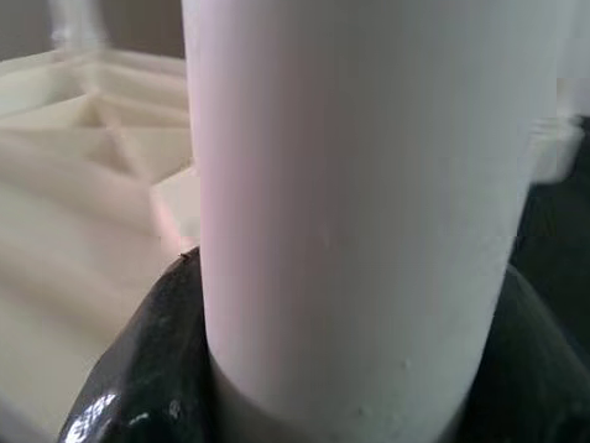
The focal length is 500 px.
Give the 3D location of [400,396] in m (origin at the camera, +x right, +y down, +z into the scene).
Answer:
(0.012, 0.020, 0.057)

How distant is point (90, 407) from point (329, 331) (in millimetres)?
30

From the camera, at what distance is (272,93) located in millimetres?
51

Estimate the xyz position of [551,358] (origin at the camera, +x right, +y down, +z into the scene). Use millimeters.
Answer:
(30, 16, 60)

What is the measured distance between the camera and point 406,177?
0.051m

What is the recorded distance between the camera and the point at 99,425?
0.056 metres

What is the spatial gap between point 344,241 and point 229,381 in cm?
2.4

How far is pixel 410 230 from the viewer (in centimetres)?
5.2

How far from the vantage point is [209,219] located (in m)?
0.059

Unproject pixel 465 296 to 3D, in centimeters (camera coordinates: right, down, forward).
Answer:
(1.9, 0.8, 5.6)

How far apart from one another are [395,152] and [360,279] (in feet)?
0.045

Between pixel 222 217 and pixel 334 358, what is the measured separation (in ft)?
0.066

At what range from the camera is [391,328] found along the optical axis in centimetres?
5.4

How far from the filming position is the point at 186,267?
0.240ft

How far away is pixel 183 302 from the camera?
0.067 meters

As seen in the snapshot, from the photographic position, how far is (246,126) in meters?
0.053
